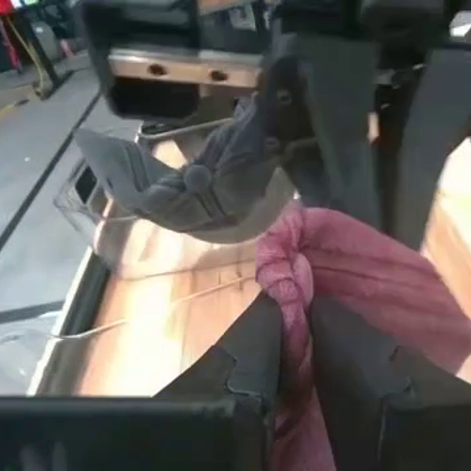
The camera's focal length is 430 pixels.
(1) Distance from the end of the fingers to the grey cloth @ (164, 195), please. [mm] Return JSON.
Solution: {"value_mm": 179}
